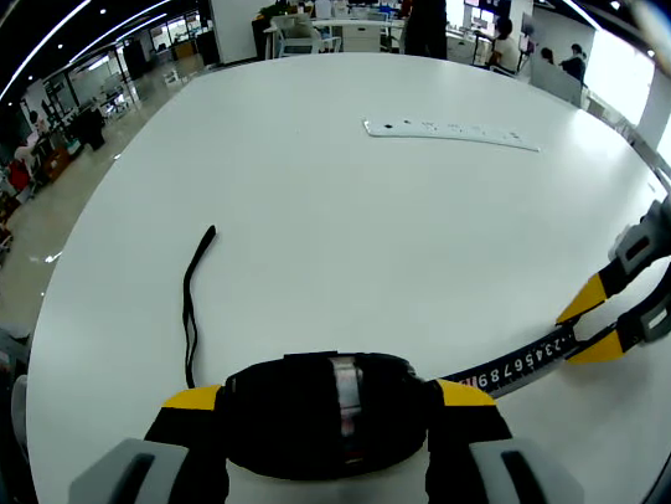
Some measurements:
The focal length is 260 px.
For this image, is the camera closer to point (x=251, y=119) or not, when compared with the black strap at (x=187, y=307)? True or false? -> false
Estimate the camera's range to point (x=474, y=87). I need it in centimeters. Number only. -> 48.8
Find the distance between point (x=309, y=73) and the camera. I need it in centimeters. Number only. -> 49.3
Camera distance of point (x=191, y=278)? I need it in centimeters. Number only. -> 18.7
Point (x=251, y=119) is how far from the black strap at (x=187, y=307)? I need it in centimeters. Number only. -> 30.0
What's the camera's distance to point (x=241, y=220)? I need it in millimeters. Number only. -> 222
